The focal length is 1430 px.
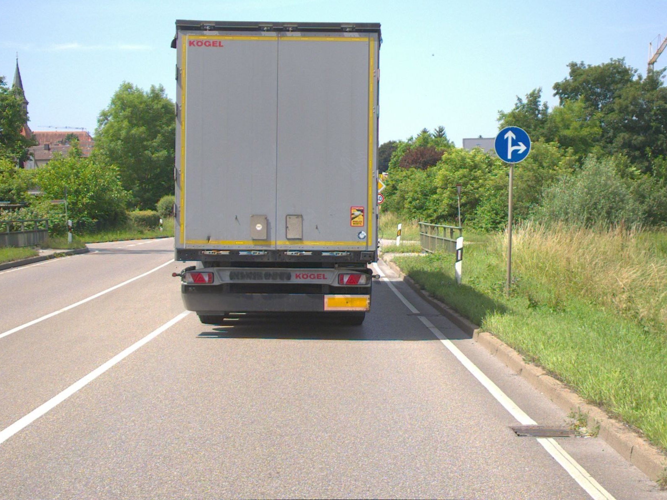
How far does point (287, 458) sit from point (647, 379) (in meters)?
3.78

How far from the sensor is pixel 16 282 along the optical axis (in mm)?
31570

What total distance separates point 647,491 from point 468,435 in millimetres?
2277

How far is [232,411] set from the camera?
11.4 meters

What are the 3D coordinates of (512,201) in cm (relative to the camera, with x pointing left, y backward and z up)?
(-1001, -7964, 268)

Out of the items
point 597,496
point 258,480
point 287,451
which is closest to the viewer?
point 597,496

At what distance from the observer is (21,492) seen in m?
7.92

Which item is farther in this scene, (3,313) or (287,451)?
(3,313)

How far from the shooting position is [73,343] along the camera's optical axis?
55.6ft

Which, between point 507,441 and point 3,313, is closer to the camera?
point 507,441

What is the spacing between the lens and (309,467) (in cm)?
878

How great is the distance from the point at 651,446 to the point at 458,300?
582 inches

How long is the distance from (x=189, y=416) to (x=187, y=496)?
10.3ft

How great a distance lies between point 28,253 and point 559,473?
112 ft

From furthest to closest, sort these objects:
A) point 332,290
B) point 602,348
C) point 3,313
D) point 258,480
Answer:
point 3,313, point 332,290, point 602,348, point 258,480

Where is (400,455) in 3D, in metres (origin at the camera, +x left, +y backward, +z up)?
(-0.44, -9.37, -1.34)

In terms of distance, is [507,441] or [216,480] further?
[507,441]

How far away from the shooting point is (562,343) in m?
14.7

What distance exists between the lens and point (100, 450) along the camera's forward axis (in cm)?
944

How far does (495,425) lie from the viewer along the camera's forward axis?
35.0 ft

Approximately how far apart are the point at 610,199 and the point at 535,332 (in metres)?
33.4

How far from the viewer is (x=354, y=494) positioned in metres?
8.06

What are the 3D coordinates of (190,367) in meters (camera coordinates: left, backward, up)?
(1.46, -14.57, -1.19)
